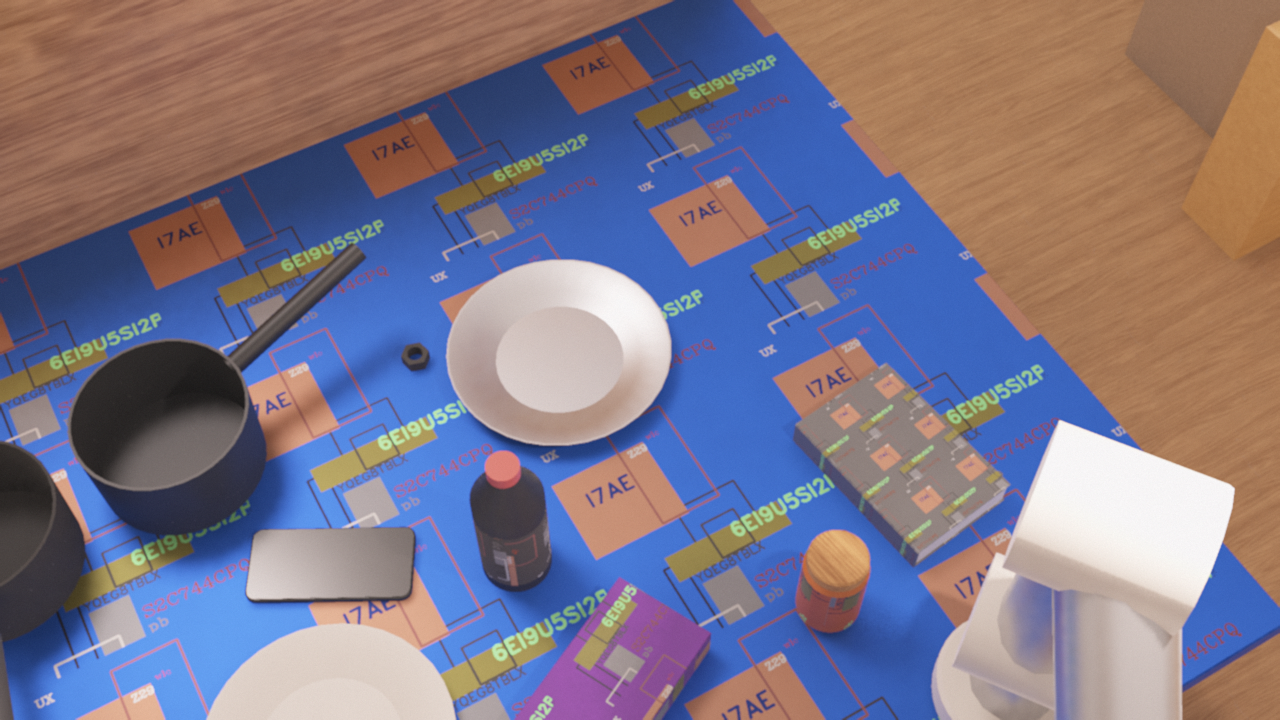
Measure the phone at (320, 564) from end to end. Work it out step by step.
Physical size ≈ 15.8 cm
Opposite edges: (248, 566), (414, 563)
Apparent size = sqrt((414 - 248)^2 + (566 - 563)^2) = 166 px
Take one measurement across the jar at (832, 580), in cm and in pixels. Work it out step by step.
Physical size ≈ 5.9 cm
Opposite edges: (800, 573), (865, 589)
Apparent size = sqrt((865 - 800)^2 + (589 - 573)^2) = 67 px
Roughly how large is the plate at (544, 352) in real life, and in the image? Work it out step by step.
Physical size ≈ 23.1 cm
Opposite edges: (447, 352), (670, 352)
Apparent size = 670 - 447 = 223 px
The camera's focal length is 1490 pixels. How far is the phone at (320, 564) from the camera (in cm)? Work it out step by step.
Depth = focal length * physical size / apparent size = 1490 * 15.8 / 166 = 141.8 cm
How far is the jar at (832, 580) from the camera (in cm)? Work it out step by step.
Depth = focal length * physical size / apparent size = 1490 * 5.9 / 67 = 131.2 cm
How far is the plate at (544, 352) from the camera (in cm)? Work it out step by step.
Depth = focal length * physical size / apparent size = 1490 * 23.1 / 223 = 154.3 cm
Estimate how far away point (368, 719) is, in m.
1.34
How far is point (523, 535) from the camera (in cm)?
132.8
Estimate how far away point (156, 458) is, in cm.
149.5
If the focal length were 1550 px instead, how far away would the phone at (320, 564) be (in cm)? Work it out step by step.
Depth = focal length * physical size / apparent size = 1550 * 15.8 / 166 = 147.5 cm
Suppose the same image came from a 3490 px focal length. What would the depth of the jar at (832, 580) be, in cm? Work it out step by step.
Depth = focal length * physical size / apparent size = 3490 * 5.9 / 67 = 307.3 cm
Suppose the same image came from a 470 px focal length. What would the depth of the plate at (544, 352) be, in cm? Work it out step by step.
Depth = focal length * physical size / apparent size = 470 * 23.1 / 223 = 48.7 cm
